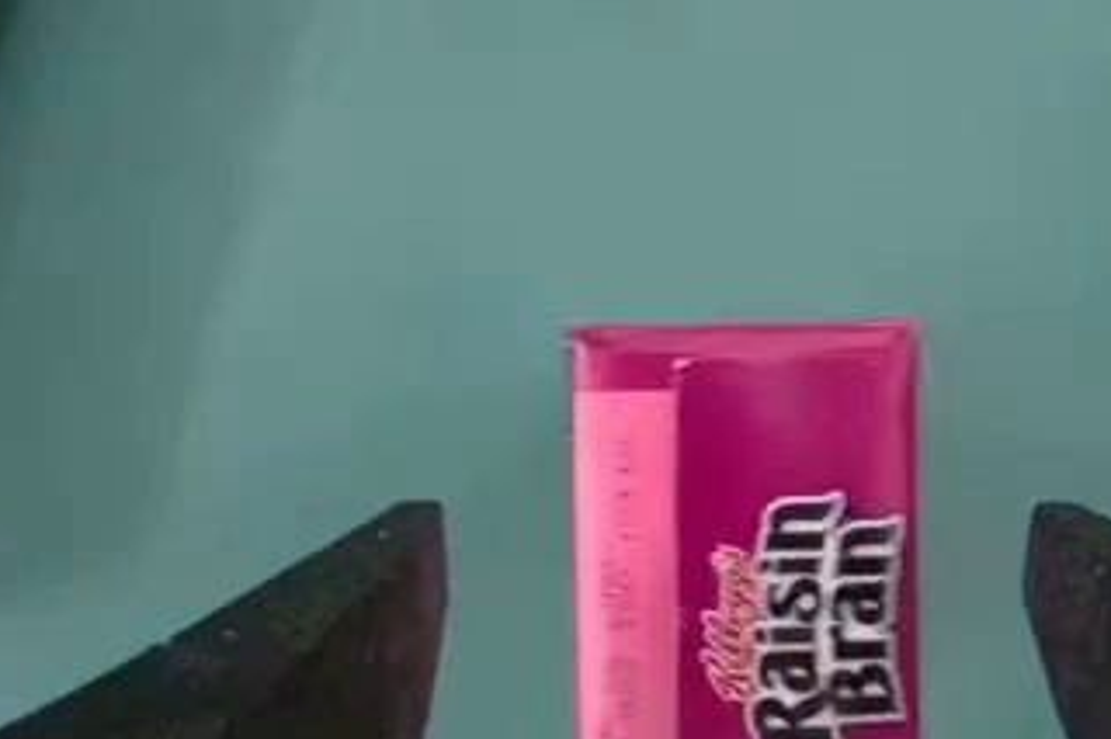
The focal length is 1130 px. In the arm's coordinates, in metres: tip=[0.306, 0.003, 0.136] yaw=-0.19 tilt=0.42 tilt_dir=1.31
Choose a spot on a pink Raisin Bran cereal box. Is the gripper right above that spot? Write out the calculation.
Pink Raisin Bran cereal box: pixel (748, 660)
Spot straight below the gripper: (722, 533)
Offset right in the image ~ 0.003 m
Offset up in the image ~ -0.014 m
Image right, in the arm's axes = (cos(yaw), sin(yaw)) = (cos(-0.19), sin(-0.19)) = (0.982, -0.189)
Image up, in the arm's axes = (-sin(yaw), cos(yaw)) = (0.189, 0.982)
Move = offset right * image right + offset up * image up = 0.003 * (0.982, -0.189) + (-0.014) * (0.189, 0.982) = (0.000, -0.014) m
New position = tip + move = (0.306, 0.003) + (0.000, -0.014) = (0.306, -0.011) m
Distance to move = sqrt(0.000**2 + (-0.014)**2) = 0.014 m
Lined up (within 0.02 m)? 0.014 < 0.02, so yes
